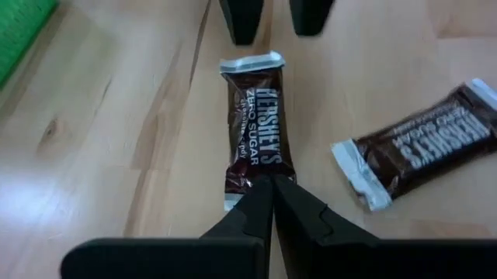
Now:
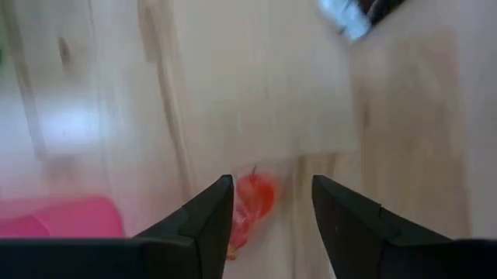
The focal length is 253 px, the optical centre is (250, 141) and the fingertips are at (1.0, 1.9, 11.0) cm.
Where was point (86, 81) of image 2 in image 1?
[56, 164]
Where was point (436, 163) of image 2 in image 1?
out of view
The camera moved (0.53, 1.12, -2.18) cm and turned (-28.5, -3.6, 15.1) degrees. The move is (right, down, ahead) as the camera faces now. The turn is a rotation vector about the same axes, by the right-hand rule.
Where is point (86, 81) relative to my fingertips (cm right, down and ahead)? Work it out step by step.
In image 1: (56, 164)
Lens distortion: small
Without the rotation = (56, 164) rotated by (28.5, 3.6, -15.1) degrees = (71, 85)
Disparity in x = 71 - 86 = -15 px
Pixels from centre = 71 - 250 = -179 px
Depth = (focal length · move right - pixels from centre · move ahead) / disparity = (253 · 0.53 - (-179) · (-2.18)) / (-15) = (134.09 - 390.22) / (-15) = -256.13 / (-15) = 17.1 cm
Right of the camera ≈ -11.3 cm
Down from the camera ≈ -4.1 cm
Offset = (right, down, depth) - fingertips = (-11.3, -4.1, 17.1) - (1.0, 1.9, 11.0) = (-12.3, -6.0, 6.1) cm
Between the fingers? no
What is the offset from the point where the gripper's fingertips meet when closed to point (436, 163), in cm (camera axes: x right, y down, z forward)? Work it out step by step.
In image 1: out of view, so can't triangulate
Estimated depth ≈ 11.5 cm
Right of the camera = (x - centre x) · depth / focal length = (436 - 250) · 11.5 / 253 = 8.5 cm
Down from the camera = (y - centre y) · depth / focal length = (163 - 141) · 11.5 / 253 = 1.0 cm
Offset = (right, down, depth) - fingertips = (8.5, 1.0, 11.5) - (1.0, 1.9, 11.0) = (7.5, -0.9, 0.5) cm
Between the fingers? no
